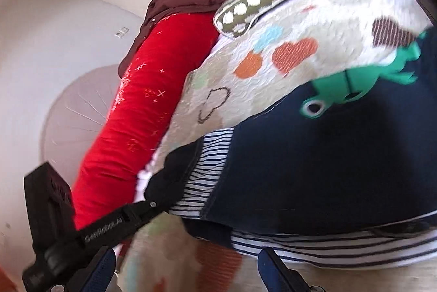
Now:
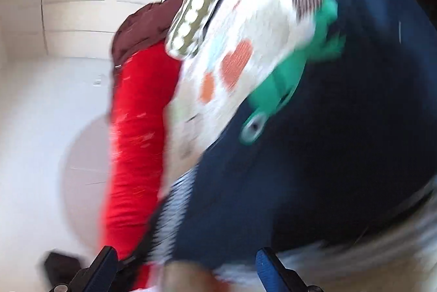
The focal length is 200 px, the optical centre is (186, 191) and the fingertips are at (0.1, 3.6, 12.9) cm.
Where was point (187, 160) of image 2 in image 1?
[203, 126]
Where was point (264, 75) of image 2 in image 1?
[328, 71]
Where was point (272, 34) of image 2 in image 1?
[344, 44]
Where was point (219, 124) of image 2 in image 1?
[259, 99]
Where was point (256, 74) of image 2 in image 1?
[318, 69]
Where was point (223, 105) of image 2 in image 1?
[267, 84]
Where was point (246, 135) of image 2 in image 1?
[306, 111]
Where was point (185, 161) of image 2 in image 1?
[201, 126]
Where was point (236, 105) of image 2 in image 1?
[289, 87]
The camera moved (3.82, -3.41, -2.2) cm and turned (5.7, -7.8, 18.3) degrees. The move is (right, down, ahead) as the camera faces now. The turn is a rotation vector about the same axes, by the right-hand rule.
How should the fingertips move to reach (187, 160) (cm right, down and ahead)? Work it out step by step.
Same point in image 1: (203, 126)
Lens distortion: small
Without the rotation = (203, 126) rotated by (-5.7, 7.8, -18.3) degrees = (212, 140)
Disparity in x = 212 - 187 = 25 px
Pixels from centre = 212 - 186 = 26 px
Depth = (focal length * move right - pixels from centre * move ahead) / disparity = (200 * 3.82 - 26 * (-2.2)) / 25 = (764 - (-57.2)) / 25 = 821.2 / 25 = 32.8 cm
Right of the camera = (x - centre x) * depth / focal length = (187 - 186) * 32.8 / 200 = 0.2 cm
Down from the camera = (y - centre y) * depth / focal length = (160 - 191) * 32.8 / 200 = -5.1 cm
Offset = (right, down, depth) - fingertips = (0.2, -5.1, 32.8) - (0.1, 3.6, 12.9) = (0.1, -8.7, 19.9) cm
Between the fingers? no
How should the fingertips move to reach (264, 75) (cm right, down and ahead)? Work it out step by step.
Same point in image 1: (328, 71)
Lens distortion: too large to triangulate
Estimated depth ~ 13.9 cm
Right of the camera ~ 6.6 cm
Down from the camera ~ -9.8 cm
Offset = (right, down, depth) - fingertips = (6.6, -9.8, 13.9) - (0.1, 3.6, 12.9) = (6.5, -13.4, 1.0) cm
Between the fingers? no
